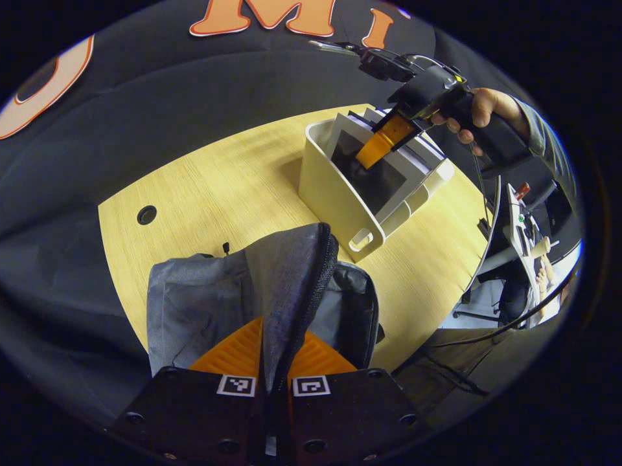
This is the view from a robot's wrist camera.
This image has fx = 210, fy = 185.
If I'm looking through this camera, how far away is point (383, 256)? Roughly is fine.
Depth: 46 centimetres.
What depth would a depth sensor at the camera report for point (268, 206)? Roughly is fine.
Roughly 46 centimetres from the viewpoint.
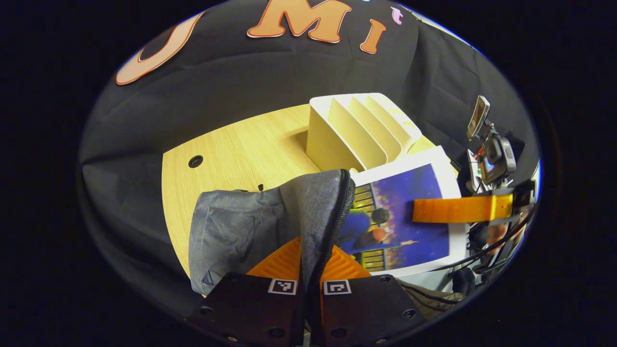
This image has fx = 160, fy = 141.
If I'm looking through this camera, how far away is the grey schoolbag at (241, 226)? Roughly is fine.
Depth: 30 centimetres.
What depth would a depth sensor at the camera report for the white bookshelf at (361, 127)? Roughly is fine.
Roughly 36 centimetres from the viewpoint.
